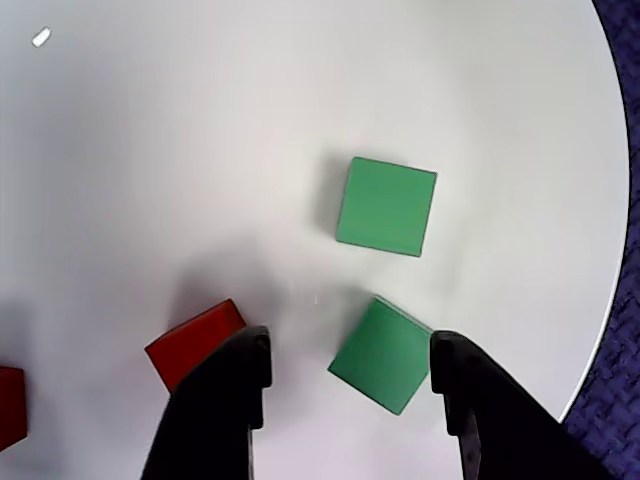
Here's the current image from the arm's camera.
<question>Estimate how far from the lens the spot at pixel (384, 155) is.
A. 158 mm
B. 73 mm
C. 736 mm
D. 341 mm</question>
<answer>A</answer>
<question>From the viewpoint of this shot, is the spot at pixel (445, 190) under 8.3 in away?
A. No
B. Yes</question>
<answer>B</answer>
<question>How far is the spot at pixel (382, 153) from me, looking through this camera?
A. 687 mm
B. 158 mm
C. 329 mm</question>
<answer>B</answer>
